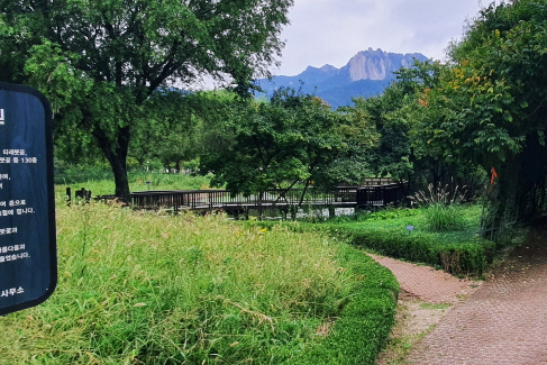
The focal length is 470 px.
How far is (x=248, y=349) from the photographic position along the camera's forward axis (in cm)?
375

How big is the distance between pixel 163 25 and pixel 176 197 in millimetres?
5701

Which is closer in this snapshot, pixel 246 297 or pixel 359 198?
pixel 246 297

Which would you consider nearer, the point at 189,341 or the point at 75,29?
the point at 189,341

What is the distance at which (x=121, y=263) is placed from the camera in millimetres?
4600

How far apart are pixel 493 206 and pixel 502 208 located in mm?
279

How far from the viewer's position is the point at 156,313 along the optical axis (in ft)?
12.7

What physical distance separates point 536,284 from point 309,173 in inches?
336

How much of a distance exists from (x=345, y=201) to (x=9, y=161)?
1508cm

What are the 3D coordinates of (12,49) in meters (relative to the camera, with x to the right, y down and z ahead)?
(-6.89, -3.61, 14.06)

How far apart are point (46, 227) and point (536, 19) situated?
8297 millimetres

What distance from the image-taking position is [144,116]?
1606 cm

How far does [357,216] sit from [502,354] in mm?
11381

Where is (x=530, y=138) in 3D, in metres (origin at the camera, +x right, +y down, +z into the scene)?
(5.73, -0.97, 9.77)

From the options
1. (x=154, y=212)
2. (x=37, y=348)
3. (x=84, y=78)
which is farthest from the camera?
(x=84, y=78)

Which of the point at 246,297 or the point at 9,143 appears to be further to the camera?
the point at 246,297

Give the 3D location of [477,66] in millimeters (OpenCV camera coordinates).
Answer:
(3657, -2068, 7937)

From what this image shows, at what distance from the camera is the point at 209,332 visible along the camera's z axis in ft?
12.5

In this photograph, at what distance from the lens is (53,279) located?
8.69 feet

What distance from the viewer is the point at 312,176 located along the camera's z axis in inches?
594

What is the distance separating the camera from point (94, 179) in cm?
4128

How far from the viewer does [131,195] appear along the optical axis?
16560 millimetres

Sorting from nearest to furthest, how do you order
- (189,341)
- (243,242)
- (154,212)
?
(189,341) < (243,242) < (154,212)
